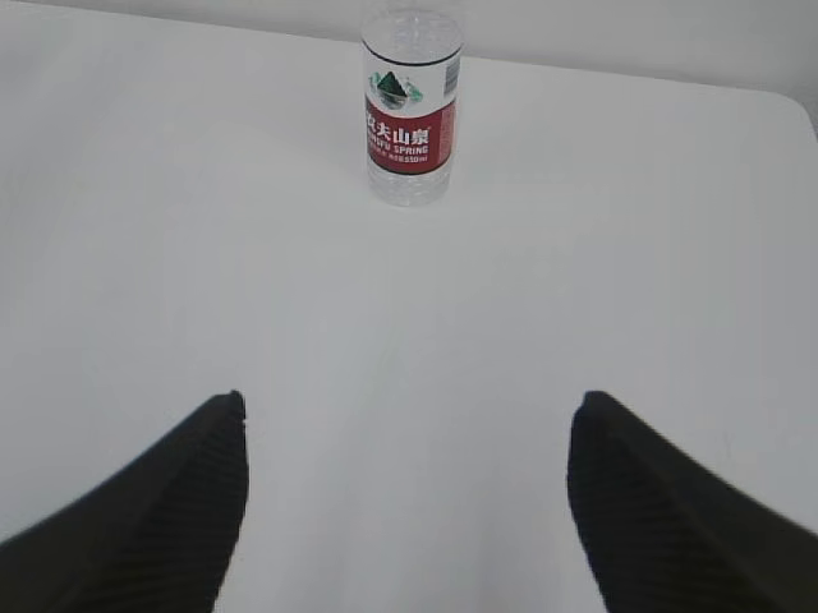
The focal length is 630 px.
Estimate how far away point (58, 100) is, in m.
0.540
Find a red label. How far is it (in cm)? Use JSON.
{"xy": [407, 146], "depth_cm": 42.8}
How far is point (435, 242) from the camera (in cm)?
45.7
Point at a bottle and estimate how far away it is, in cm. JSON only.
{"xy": [413, 37], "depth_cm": 37.6}
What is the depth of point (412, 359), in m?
0.394
